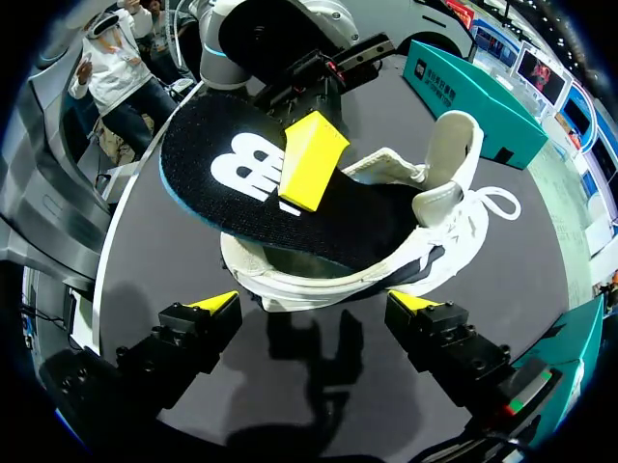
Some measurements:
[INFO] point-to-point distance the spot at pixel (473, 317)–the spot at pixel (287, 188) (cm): 26.6
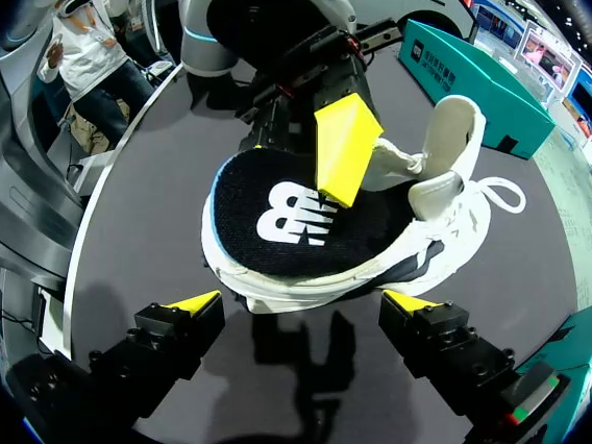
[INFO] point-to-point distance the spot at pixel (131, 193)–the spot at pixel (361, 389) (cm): 37.3
